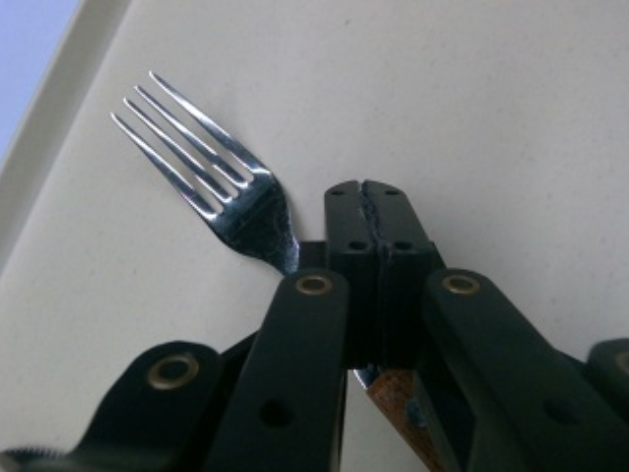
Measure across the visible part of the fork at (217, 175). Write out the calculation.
Actual size: about 2.3 cm
Edges: (190, 203), (245, 148)
Size in the image = sqrt((245 - 190)^2 + (203 - 148)^2) = 78 px
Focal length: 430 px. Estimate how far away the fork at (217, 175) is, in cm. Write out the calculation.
Distance = focal length * actual size / size in the image = 430 * 2.3 / 78 = 12.7 cm
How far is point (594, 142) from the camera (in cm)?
10.0
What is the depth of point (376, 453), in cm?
9.4
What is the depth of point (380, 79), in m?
0.12
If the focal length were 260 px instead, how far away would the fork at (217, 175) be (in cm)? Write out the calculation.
Distance = focal length * actual size / size in the image = 260 * 2.3 / 78 = 7.7 cm
